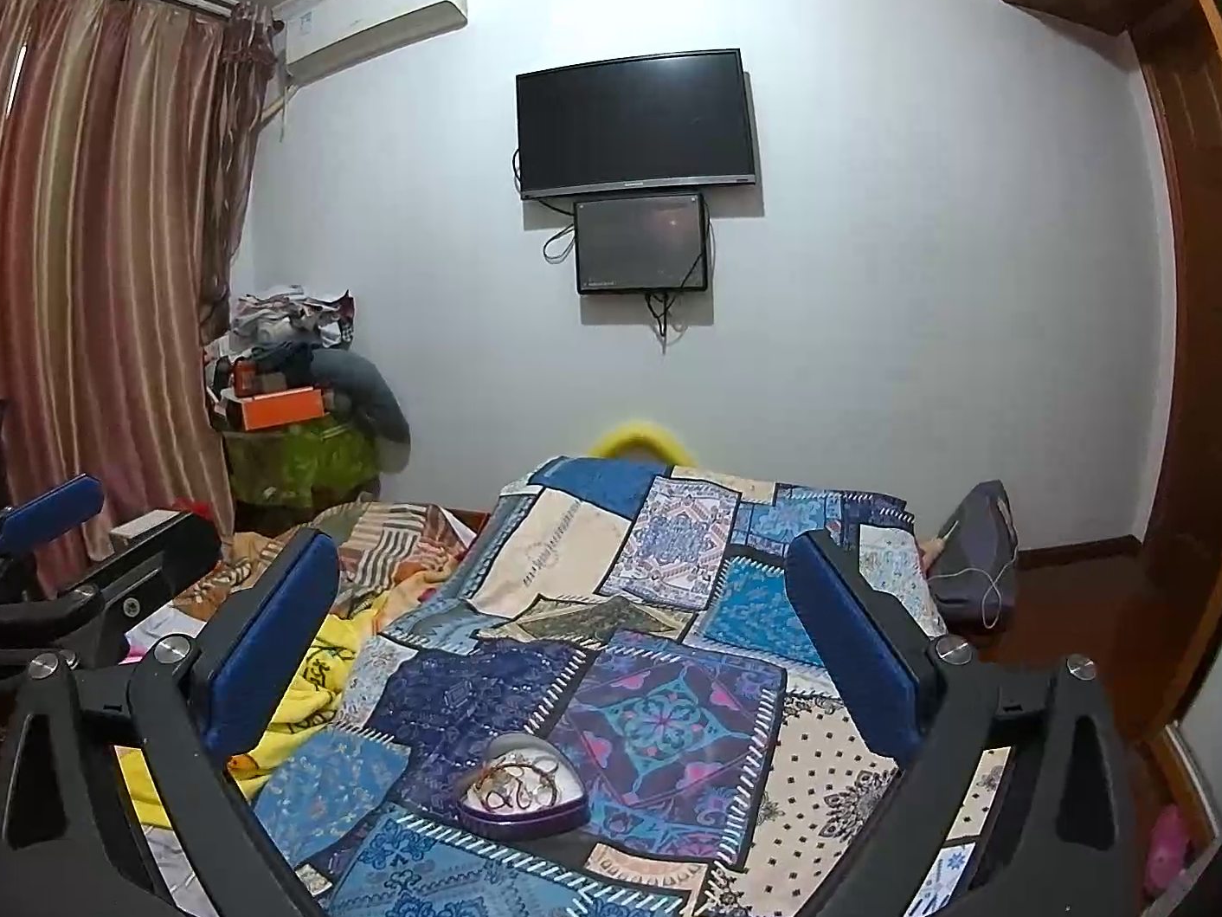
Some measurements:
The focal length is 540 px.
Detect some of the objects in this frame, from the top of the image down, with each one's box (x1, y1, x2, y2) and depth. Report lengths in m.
black wall-mounted television: [516, 49, 756, 198], 1.417 m
small black monitor: [574, 192, 709, 294], 1.508 m
orange box: [232, 387, 325, 430], 1.576 m
gray backpack: [928, 481, 1018, 630], 1.093 m
striped cloth: [174, 501, 462, 621], 1.177 m
yellow blanket: [119, 599, 386, 829], 0.525 m
purple heart-shaped box: [454, 733, 589, 841], 0.327 m

